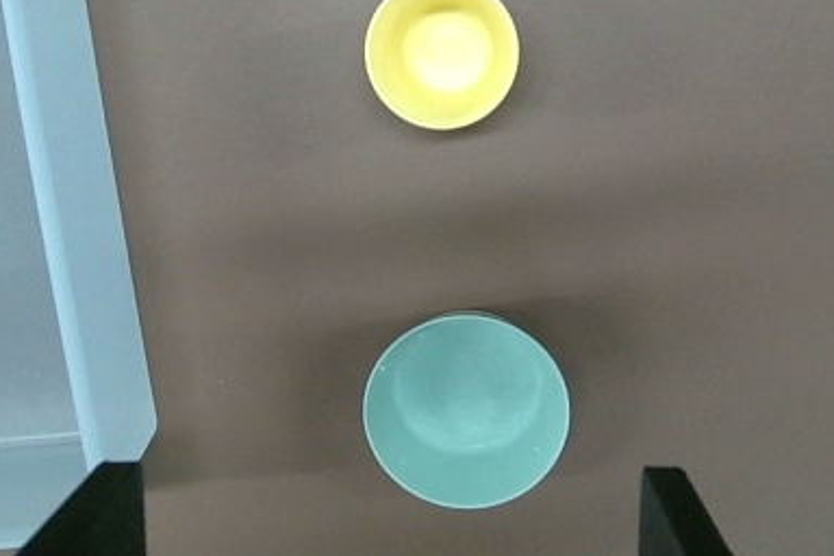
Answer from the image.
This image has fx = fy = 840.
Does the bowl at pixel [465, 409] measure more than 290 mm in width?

no

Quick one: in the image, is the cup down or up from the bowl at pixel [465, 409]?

up

